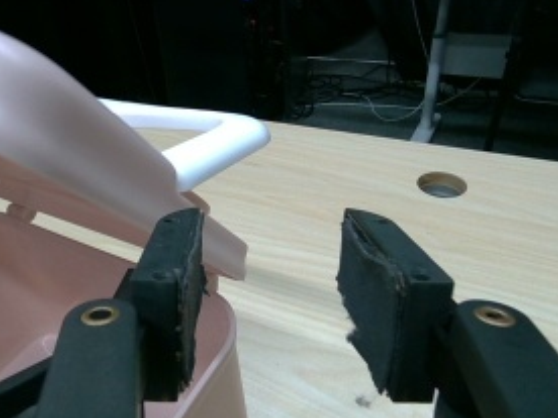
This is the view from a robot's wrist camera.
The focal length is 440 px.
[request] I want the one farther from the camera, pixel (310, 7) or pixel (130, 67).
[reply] pixel (310, 7)
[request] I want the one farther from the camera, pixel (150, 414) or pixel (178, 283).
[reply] pixel (150, 414)
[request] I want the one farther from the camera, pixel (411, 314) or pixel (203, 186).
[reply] pixel (203, 186)
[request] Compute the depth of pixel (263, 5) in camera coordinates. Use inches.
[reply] 72.4
